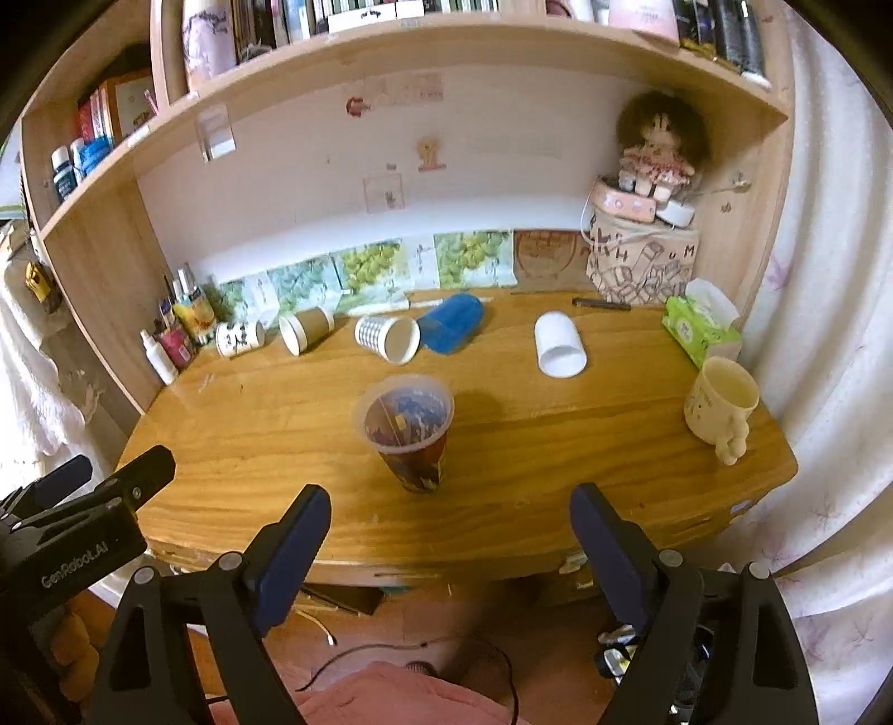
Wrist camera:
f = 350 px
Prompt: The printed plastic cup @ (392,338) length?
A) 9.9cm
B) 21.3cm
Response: A

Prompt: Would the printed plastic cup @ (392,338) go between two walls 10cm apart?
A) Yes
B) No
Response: A

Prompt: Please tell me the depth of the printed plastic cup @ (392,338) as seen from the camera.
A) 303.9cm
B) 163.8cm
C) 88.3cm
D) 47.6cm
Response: D

